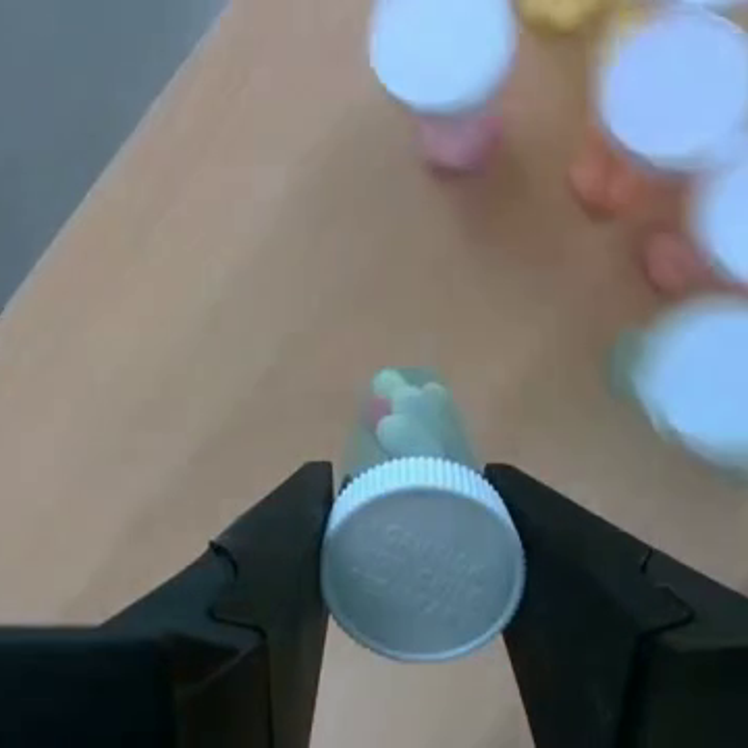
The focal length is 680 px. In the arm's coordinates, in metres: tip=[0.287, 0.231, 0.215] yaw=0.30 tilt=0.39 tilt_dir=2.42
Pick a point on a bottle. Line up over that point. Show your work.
Bottle: pixel (416, 551)
Spot straight below the gripper: (419, 496)
Gap right in the picture ≈ 0.004 m
Gap up in the picture ≈ -0.001 m
Picture right, in the arm's axes = (cos(yaw), sin(yaw)) = (cos(0.30), sin(0.30)) = (0.955, 0.296)
Picture up, in the arm's axes = (-sin(yaw), cos(yaw)) = (-0.296, 0.955)
Move = gap right * picture right + gap up * picture up = 0.004 * (0.955, 0.296) + (-0.001) * (-0.296, 0.955) = (0.004, 0.000) m
New position = tip + move = (0.287, 0.231) + (0.004, 0.000) = (0.291, 0.231) m
Distance to move = sqrt(0.004^2 + 0.000^2) = 0.004 m
Already lined up (within 0.02 m)? 0.004 < 0.02, so yes
